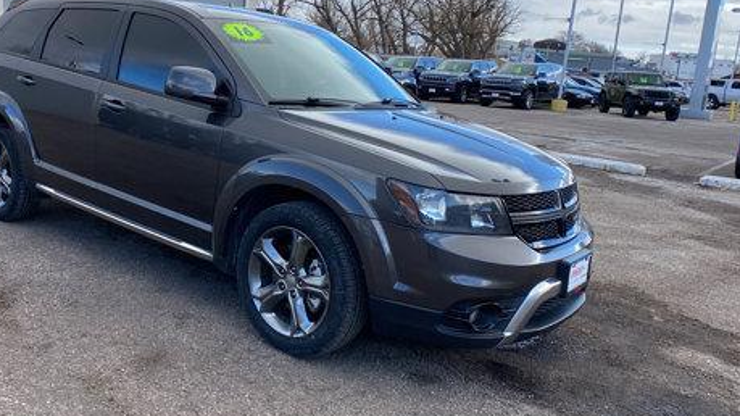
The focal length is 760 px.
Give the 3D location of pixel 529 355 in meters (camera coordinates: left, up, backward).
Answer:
(-0.88, -0.81, -4.29)

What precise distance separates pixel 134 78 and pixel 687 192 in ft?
25.9

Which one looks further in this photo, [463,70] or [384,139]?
[463,70]

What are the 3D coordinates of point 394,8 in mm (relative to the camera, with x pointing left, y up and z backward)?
(-2052, 17085, -64802)

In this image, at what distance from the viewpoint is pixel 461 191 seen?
351 centimetres

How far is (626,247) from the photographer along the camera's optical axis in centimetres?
692

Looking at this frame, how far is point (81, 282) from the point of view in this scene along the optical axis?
181 inches

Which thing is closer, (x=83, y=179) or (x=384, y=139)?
(x=384, y=139)

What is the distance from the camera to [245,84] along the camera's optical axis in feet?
13.6

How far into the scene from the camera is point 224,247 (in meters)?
4.17

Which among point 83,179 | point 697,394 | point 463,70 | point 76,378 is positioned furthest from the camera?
point 463,70

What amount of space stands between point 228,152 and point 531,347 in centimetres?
203

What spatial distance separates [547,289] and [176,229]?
2088mm

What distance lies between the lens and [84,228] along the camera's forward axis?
570 cm

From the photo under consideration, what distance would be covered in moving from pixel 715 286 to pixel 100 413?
186 inches

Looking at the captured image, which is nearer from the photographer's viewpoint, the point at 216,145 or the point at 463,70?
the point at 216,145

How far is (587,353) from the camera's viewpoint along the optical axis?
4393mm

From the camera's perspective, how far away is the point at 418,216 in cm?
347

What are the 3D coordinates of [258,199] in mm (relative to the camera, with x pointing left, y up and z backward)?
(598, 48, -4030)

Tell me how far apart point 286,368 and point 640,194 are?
7.13 meters

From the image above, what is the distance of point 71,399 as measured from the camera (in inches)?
128

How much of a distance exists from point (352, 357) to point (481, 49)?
61.6 m

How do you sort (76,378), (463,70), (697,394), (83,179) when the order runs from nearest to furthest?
1. (76,378)
2. (697,394)
3. (83,179)
4. (463,70)
